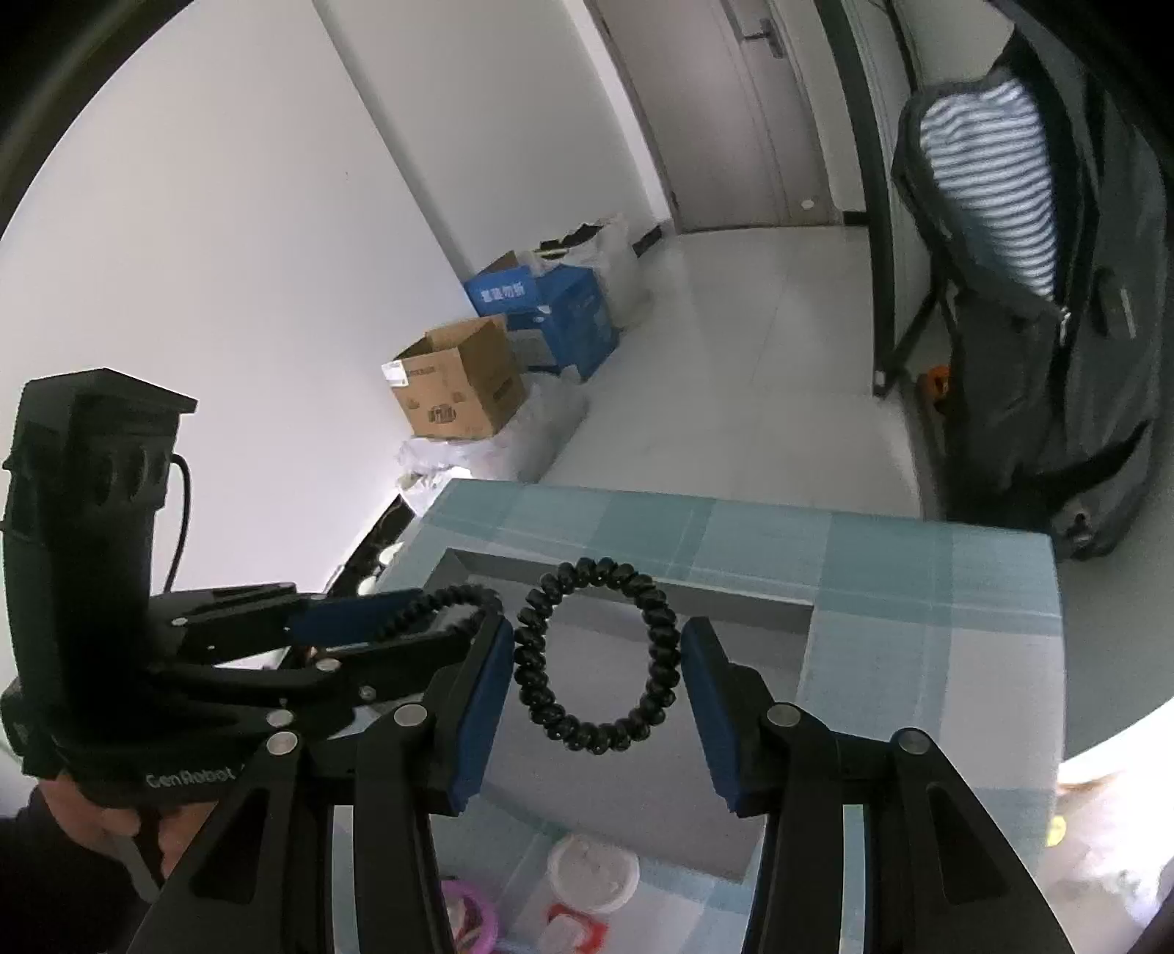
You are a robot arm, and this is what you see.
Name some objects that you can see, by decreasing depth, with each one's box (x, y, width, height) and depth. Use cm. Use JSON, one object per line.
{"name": "white plastic bag", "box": [559, 214, 87, 115], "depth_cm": 123.0}
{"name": "blue cardboard box", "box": [506, 266, 112, 114], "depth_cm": 116.1}
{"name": "blue cardboard box", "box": [464, 252, 81, 65], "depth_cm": 107.9}
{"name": "white plastic bag", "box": [398, 368, 189, 147], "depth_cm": 105.4}
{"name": "brown cardboard box", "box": [383, 318, 142, 121], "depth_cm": 86.7}
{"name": "gray shallow tray", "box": [424, 550, 388, 330], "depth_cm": 16.1}
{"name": "white round lid", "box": [547, 834, 92, 80], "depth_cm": 14.6}

